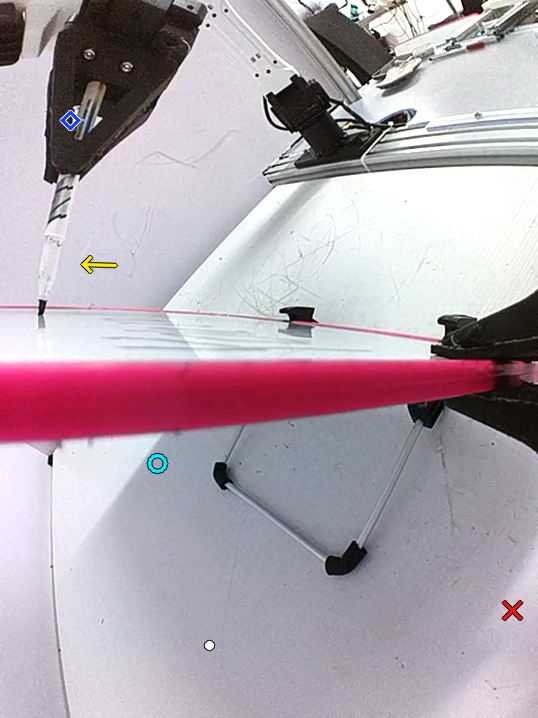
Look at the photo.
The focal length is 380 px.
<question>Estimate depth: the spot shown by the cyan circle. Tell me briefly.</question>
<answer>Depth: 40.3 centimeters.</answer>
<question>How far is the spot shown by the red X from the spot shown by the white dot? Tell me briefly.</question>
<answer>Roughly 20.0 centimeters.</answer>
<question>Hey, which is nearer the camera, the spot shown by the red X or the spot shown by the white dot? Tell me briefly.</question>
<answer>The spot shown by the red X, it seems.</answer>
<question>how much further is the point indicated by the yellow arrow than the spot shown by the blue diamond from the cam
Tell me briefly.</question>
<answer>49.4 centimeters more distance.</answer>
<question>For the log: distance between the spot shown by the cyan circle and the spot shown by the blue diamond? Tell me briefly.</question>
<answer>About 34.7 centimeters.</answer>
